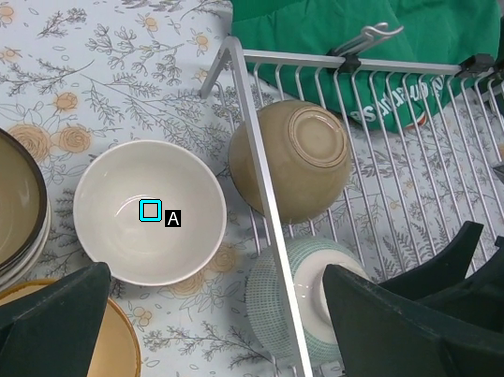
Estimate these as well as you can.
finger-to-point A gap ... 194 mm
